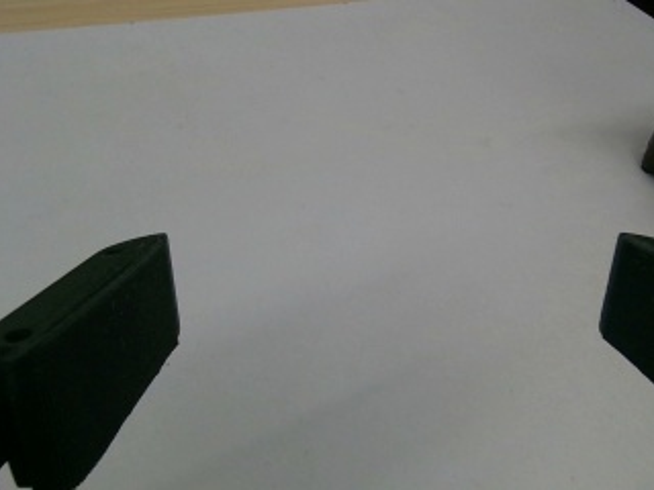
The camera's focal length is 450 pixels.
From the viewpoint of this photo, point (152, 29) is 364 millimeters away.
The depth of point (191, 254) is 241 millimeters.
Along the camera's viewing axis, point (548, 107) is 361 millimeters out.
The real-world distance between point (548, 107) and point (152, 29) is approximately 331 millimeters.
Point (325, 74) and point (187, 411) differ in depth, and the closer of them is point (187, 411).
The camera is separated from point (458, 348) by 228 millimeters.
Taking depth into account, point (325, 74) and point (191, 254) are 192 millimeters apart.
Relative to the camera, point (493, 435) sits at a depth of 206 millimeters.
